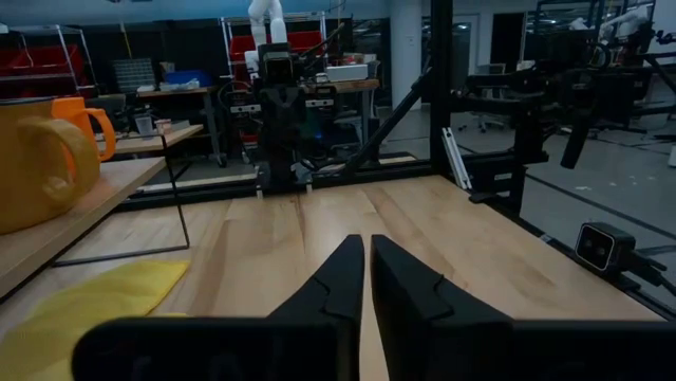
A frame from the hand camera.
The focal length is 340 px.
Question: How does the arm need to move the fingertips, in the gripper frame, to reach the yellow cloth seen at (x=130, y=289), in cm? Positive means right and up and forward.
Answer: [-27.7, -20.4, 26.5]

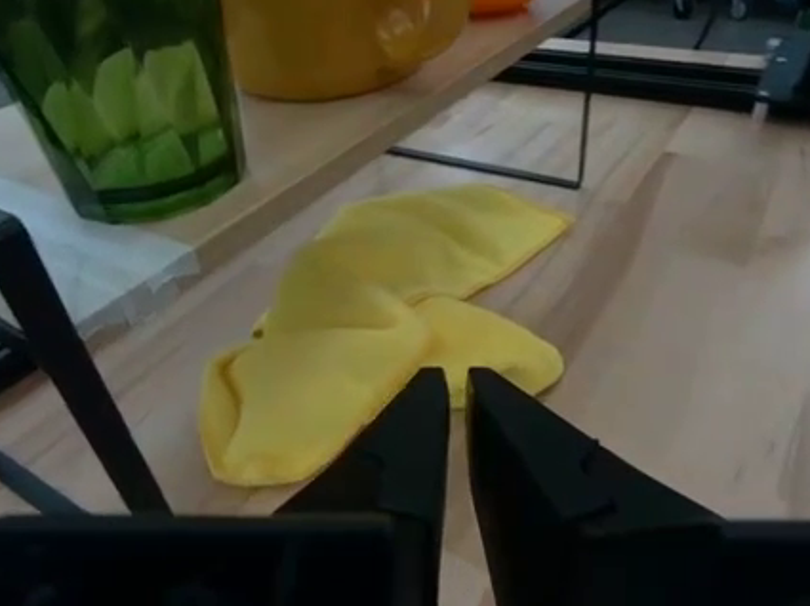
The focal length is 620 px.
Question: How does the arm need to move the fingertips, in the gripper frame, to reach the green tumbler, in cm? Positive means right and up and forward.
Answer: [-9.7, 7.0, 8.7]

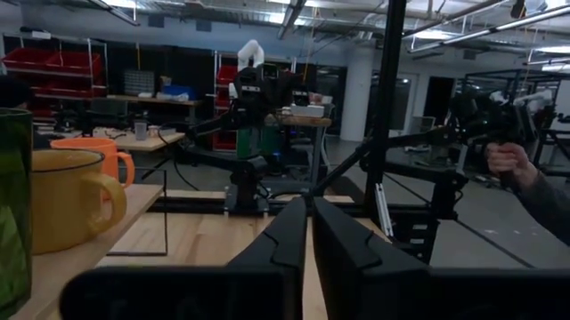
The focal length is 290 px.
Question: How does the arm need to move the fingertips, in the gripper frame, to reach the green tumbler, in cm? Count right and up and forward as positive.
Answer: [-21.2, 1.0, 11.3]

